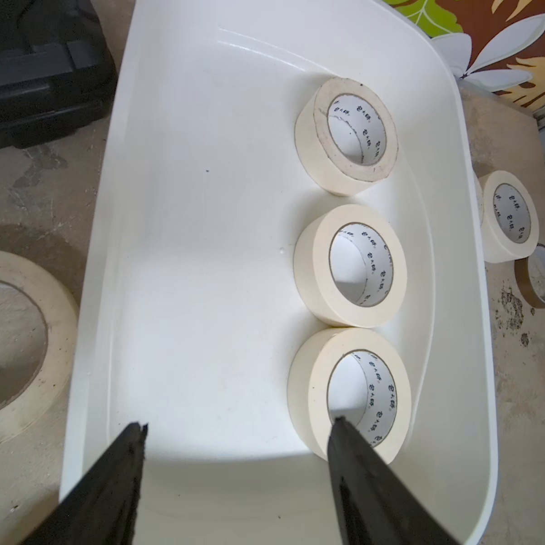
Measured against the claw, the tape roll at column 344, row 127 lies right.
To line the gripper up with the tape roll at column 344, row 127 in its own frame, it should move 13 cm right and 6 cm up.
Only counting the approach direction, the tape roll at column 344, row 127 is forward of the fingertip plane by 35 cm.
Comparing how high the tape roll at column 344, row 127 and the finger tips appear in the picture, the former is higher.
